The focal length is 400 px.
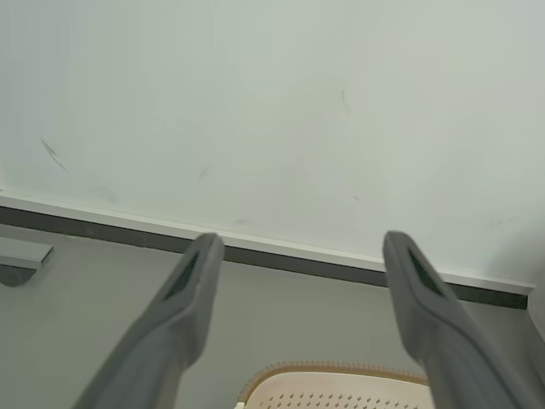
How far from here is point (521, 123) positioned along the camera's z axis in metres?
0.63

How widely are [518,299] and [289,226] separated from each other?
1.762 ft

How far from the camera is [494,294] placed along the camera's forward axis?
2.717 ft

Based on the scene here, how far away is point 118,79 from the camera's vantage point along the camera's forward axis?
24.92 inches

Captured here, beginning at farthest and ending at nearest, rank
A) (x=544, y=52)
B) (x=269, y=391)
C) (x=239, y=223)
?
(x=239, y=223) > (x=544, y=52) > (x=269, y=391)

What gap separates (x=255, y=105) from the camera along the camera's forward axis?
2.111 ft

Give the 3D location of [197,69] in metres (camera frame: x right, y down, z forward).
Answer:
(-0.115, -0.209, 0.619)

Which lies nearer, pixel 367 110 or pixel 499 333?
pixel 367 110

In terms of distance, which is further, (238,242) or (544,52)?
(238,242)

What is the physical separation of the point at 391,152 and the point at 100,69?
1.600ft

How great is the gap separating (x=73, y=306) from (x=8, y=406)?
176mm

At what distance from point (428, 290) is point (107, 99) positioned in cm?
66.8

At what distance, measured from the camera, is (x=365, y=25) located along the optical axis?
571 mm

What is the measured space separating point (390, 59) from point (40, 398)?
2.244 ft

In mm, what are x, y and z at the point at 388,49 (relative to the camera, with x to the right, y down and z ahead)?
(173, -232, 587)

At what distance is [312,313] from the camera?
73.7cm

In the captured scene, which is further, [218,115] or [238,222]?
[238,222]

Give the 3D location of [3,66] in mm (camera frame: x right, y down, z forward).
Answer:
(-420, -215, 630)

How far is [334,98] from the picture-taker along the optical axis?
63.1cm

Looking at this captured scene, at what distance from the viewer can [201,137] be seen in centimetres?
67.8

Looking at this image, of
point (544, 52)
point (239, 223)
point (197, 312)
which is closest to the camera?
point (197, 312)

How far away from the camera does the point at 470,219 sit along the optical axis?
0.74m

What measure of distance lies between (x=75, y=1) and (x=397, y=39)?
47.0cm
